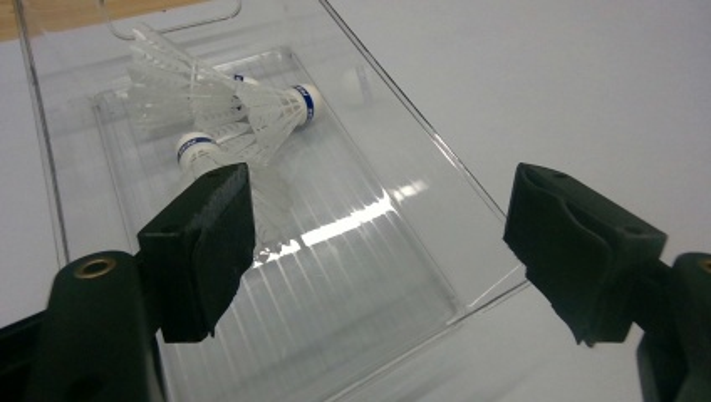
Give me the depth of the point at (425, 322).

The camera is 20.1 cm from the point at (425, 322).

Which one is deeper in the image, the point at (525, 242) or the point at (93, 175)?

The point at (93, 175) is further.

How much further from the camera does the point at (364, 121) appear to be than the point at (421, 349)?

The point at (364, 121) sits 8.0 cm further back.

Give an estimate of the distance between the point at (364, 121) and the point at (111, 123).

It comes to 17.7 cm.

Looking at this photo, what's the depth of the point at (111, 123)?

Roughly 25.0 cm from the viewpoint.

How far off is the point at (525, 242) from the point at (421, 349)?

approx 12.1 cm

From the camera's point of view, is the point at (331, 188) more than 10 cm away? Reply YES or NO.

YES

